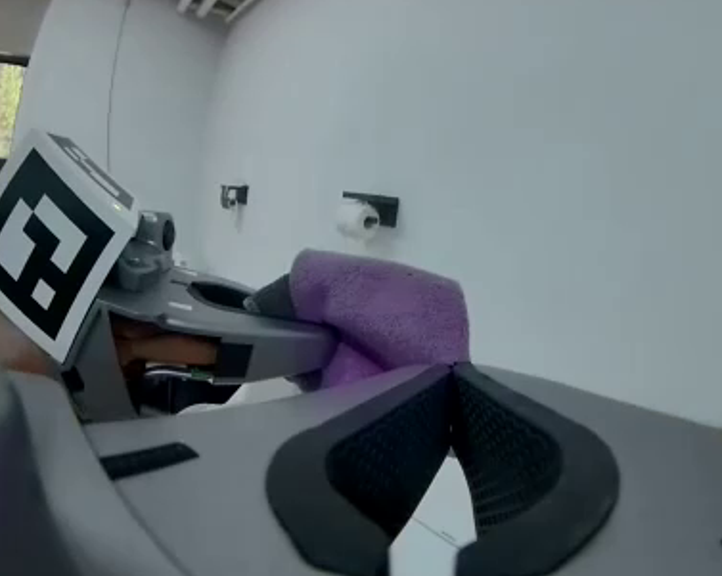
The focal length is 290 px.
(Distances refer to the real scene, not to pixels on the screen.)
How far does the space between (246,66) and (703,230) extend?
2514 millimetres

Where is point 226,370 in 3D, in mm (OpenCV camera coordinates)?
(-66, 41, 146)

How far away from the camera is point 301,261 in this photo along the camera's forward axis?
0.599 feet

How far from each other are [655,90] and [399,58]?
31.90 inches

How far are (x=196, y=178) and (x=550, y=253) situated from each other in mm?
2746

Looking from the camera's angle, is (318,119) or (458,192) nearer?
(458,192)

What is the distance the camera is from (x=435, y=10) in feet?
2.18

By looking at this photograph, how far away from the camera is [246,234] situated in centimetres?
170.8

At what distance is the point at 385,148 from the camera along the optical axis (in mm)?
894

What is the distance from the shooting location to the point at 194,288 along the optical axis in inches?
6.94

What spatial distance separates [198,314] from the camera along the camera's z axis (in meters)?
0.14

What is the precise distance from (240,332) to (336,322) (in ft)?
0.16

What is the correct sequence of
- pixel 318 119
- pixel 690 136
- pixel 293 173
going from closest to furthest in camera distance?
pixel 690 136 → pixel 318 119 → pixel 293 173

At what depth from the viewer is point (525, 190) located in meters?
0.60

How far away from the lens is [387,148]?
0.89m

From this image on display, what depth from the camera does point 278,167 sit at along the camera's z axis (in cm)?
139.3

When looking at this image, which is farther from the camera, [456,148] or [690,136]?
[456,148]

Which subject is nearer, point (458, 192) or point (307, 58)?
point (458, 192)

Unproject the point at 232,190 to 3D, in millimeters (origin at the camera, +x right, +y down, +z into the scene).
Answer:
(-775, -537, 1668)

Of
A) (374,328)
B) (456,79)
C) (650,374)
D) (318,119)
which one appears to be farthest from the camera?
(318,119)

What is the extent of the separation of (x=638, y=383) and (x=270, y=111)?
74.87 inches

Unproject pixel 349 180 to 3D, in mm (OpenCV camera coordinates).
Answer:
(-54, -388, 1037)

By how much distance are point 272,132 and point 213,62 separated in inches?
63.78
